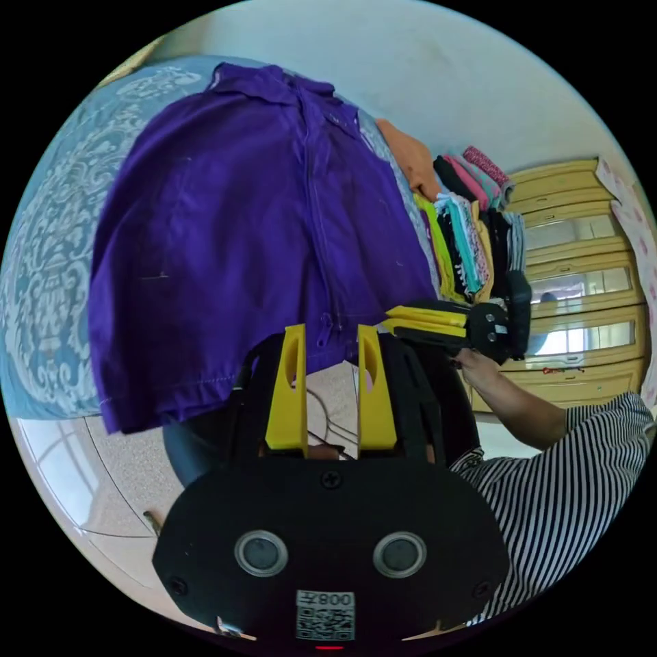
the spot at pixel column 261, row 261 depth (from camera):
24.3 cm.
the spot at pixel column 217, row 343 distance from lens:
20.4 cm.
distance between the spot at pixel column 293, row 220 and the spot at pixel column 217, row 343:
22.2 cm.
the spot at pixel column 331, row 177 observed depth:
32.7 cm.
